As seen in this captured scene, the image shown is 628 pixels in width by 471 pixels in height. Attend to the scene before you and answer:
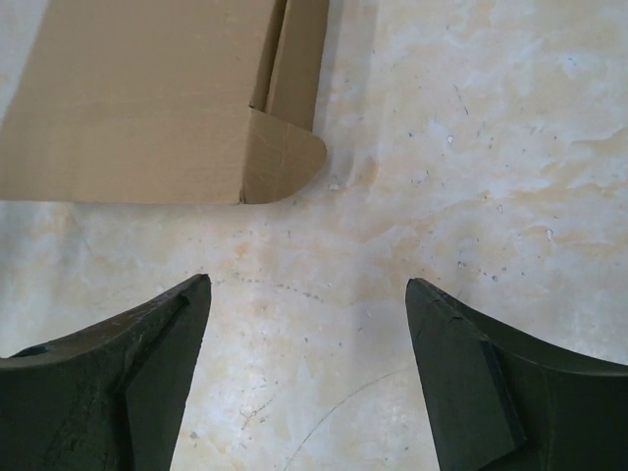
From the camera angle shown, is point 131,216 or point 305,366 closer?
point 305,366

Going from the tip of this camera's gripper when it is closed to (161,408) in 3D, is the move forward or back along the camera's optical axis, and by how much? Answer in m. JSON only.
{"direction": "back", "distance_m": 0.045}

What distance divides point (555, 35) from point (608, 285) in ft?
0.51

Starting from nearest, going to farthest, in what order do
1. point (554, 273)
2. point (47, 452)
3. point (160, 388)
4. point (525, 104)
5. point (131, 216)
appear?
point (47, 452) → point (160, 388) → point (554, 273) → point (525, 104) → point (131, 216)

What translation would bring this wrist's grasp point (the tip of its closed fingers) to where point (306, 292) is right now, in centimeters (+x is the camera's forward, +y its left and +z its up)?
(12.1, 0.1, -1.8)

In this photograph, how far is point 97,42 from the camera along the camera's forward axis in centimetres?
31.0

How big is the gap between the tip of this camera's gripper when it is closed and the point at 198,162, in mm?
126

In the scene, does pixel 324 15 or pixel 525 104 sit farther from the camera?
pixel 324 15

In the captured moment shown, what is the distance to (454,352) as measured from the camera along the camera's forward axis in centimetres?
10.2

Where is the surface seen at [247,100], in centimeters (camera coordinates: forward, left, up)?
(23.1, 4.0, 8.3)

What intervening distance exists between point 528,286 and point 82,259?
1.225 feet

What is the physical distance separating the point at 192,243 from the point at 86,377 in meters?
0.26

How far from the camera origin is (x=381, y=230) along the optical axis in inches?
10.15

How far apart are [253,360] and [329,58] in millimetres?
237

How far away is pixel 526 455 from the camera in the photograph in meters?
0.07

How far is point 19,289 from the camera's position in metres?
0.39

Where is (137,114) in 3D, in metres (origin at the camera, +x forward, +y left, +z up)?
(0.271, 0.125, 0.088)

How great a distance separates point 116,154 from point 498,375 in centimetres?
27.4

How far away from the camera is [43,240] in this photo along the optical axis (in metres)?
0.39

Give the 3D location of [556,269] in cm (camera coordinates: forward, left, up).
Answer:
(21.4, -13.7, -1.7)

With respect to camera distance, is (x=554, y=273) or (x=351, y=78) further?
(x=351, y=78)

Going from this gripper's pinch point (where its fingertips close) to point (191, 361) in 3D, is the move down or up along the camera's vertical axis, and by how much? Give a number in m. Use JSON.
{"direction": "down", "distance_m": 0.022}

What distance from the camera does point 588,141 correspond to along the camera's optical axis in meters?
0.22

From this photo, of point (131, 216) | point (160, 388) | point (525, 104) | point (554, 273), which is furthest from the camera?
point (131, 216)

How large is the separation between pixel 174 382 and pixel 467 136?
22.3 cm

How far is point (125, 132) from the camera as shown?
27.1 cm

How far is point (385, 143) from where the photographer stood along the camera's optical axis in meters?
0.27
